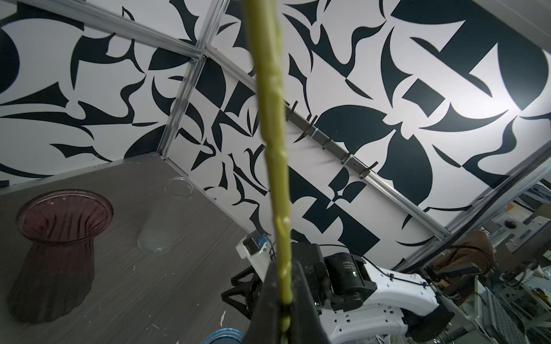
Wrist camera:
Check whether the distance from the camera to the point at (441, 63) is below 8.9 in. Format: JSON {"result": false}
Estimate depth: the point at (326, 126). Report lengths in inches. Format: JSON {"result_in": 25.8}
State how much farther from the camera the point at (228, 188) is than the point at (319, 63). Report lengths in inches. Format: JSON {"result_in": 8.8}
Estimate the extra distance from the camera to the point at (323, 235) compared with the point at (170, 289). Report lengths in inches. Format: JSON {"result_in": 10.9}
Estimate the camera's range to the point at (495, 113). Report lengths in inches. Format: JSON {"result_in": 20.2}
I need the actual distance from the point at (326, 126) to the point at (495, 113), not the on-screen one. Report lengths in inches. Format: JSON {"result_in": 17.4}
